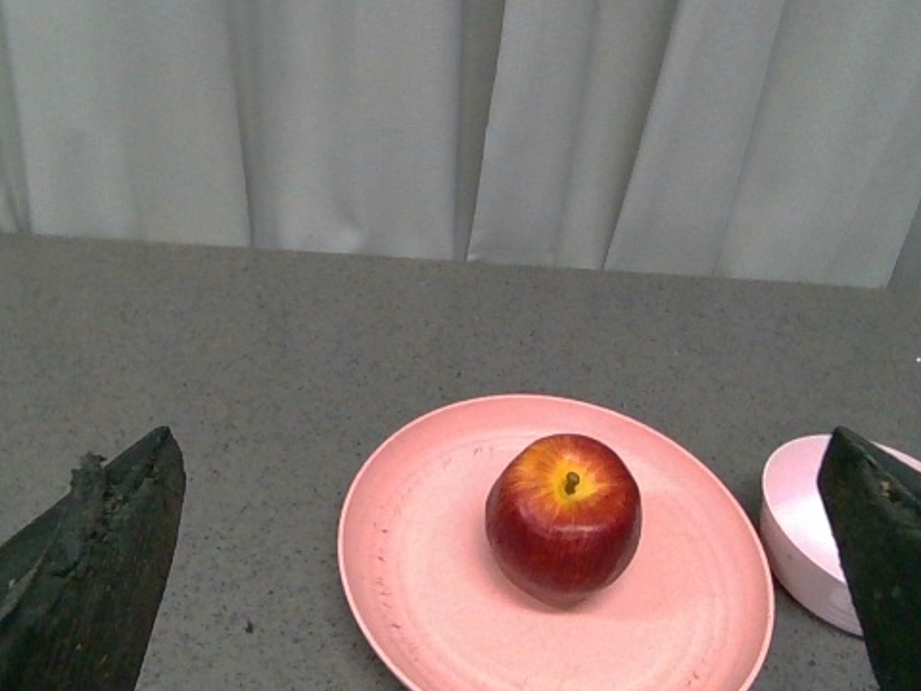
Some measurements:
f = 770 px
the apple from gripper fingertips (inches) = 11
